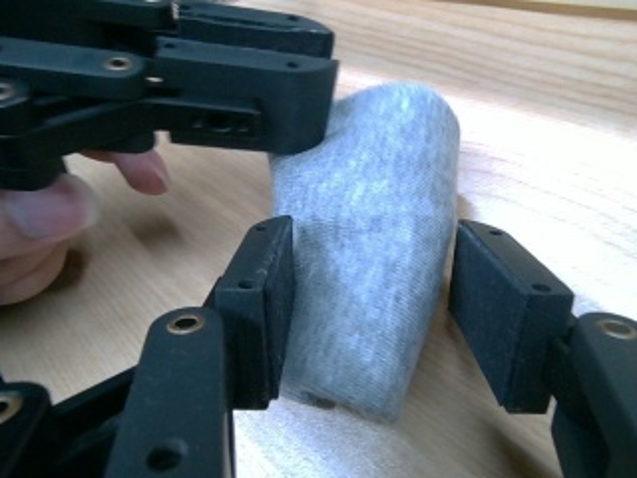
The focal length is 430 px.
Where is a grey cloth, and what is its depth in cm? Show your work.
Position in the image: (365, 188)
Endpoints: (351, 410), (368, 89)
Size in the image = √((368 − 351)² + (410 − 89)²) = 321 px
True size ≈ 6.9 cm
Distance = focal length × true size / size in the image = 430 × 6.9 / 321 = 9.2 cm
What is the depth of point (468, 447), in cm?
9.5
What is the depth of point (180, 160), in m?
0.186
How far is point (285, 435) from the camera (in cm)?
11.2
